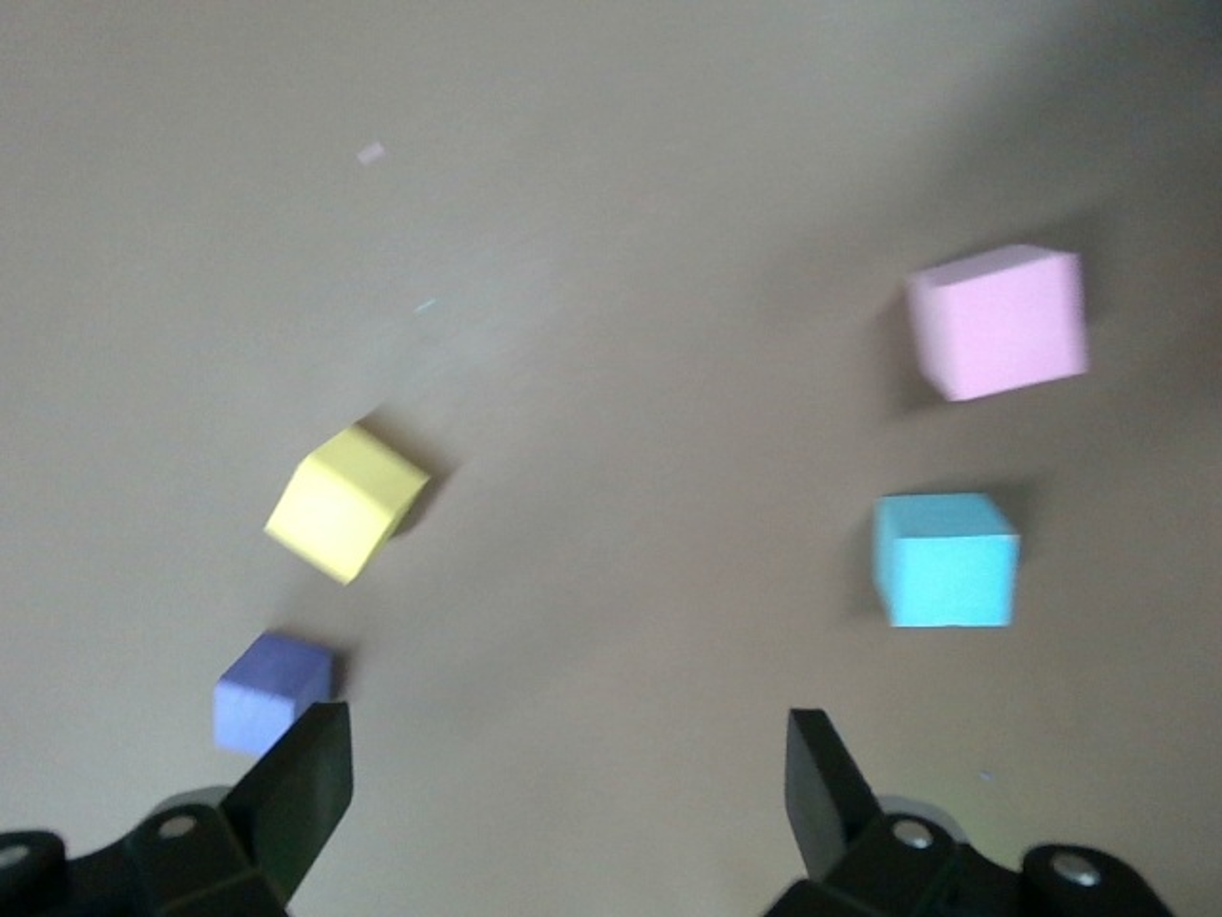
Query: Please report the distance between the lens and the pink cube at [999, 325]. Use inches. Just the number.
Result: 14.2
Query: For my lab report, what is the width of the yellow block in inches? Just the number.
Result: 2.7
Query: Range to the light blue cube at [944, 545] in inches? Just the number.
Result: 16.2
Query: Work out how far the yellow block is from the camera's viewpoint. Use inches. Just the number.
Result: 17.6
